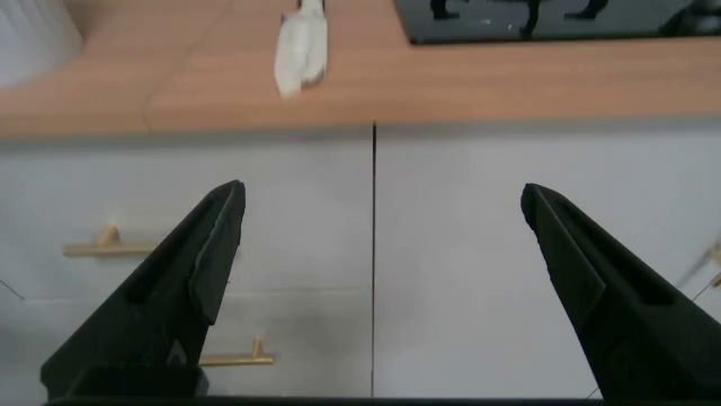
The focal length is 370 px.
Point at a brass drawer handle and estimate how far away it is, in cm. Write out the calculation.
Pixel: (106, 247)
Opposite edges: (108, 226), (110, 255)
Size in the image = sqrt((110 - 108)**2 + (255 - 226)**2) = 29 px
Real size ~ 2.9 cm
Distance = focal length * real size / size in the image = 370 * 2.9 / 29 = 37.0 cm
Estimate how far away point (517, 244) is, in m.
0.434
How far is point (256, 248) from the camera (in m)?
0.411
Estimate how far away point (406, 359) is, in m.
0.681
